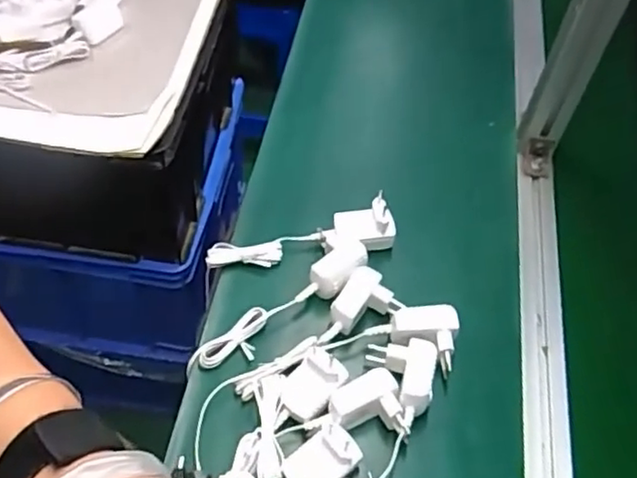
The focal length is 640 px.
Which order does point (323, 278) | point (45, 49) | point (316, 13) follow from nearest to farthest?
point (323, 278) → point (45, 49) → point (316, 13)

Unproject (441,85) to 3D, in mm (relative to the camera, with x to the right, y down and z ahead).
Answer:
(207, -257, 1080)

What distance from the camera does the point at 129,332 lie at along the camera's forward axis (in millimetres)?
1119

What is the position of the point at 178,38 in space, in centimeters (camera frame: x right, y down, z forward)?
(-17.0, -24.3, 77.8)

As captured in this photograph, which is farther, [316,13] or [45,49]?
[316,13]

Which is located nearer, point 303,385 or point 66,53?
point 303,385

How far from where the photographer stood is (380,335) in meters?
0.596

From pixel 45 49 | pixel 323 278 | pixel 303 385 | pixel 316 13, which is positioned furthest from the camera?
pixel 316 13

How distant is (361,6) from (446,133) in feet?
0.833

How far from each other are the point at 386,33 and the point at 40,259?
25.71 inches

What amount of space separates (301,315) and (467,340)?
0.276m

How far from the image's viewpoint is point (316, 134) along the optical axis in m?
0.912

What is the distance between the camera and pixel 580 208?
37.09 inches

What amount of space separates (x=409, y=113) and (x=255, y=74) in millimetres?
1107

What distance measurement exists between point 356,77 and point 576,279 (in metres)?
0.445

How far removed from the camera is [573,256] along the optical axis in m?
0.921

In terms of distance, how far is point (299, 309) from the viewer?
0.633 metres

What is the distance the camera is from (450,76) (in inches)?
42.84

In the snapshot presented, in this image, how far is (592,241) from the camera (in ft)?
3.012

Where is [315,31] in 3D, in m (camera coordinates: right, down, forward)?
(-0.005, -0.316, 0.979)

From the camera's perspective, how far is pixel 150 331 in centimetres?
111.6

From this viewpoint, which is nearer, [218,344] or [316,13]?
[218,344]

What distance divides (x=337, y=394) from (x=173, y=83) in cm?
39.4
